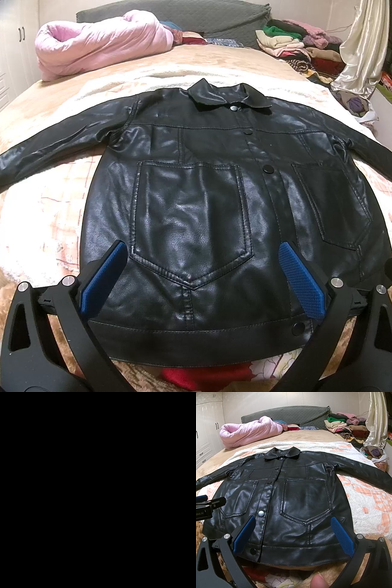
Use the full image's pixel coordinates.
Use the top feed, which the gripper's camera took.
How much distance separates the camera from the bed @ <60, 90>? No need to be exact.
549 millimetres.

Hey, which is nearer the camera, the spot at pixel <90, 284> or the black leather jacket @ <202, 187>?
The spot at pixel <90, 284>.

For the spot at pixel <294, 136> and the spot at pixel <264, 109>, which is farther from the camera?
The spot at pixel <264, 109>.

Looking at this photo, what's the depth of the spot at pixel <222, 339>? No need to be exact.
134 millimetres.

